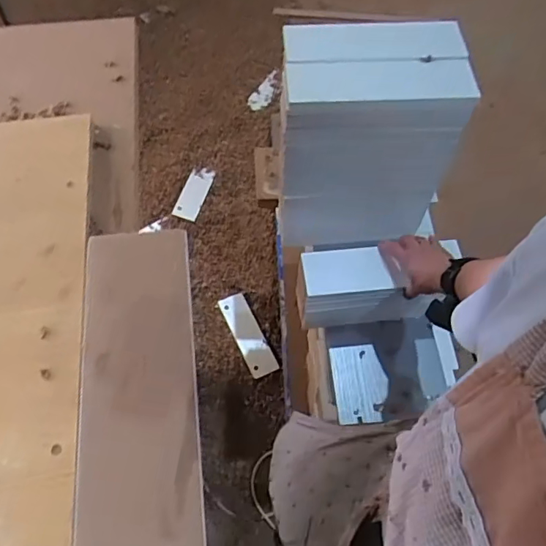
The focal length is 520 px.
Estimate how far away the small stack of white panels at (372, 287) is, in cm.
92.4
